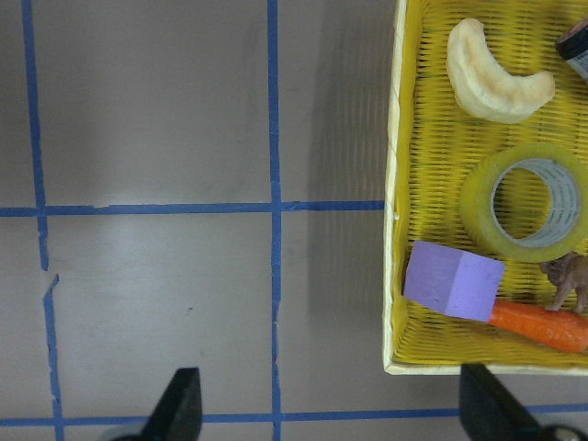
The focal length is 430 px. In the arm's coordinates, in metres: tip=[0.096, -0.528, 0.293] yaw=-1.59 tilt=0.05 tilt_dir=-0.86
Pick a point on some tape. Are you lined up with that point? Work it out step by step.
Tape: at (562, 172)
Spot straight below the gripper: (300, 255)
Offset right in the picture ≈ 0.243 m
Offset up in the picture ≈ 0.082 m
Picture right, in the arm's axes = (cos(yaw), sin(yaw)) = (cos(-1.59), sin(-1.59)) = (-0.019, -1.000)
Picture up, in the arm's axes = (-sin(yaw), cos(yaw)) = (1.000, -0.019)
Move = offset right × picture right + offset up × picture up = 0.243 × (-0.019, -1.000) + 0.082 × (1.000, -0.019) = (0.077, -0.245) m
Goal = tip + move = (0.096, -0.528) + (0.077, -0.245) = (0.173, -0.773) m
Distance to move = √(0.077² + (-0.245)²) = 0.257 m
Lined up (within 0.02 m)? 0.257 ≥ 0.02, so no
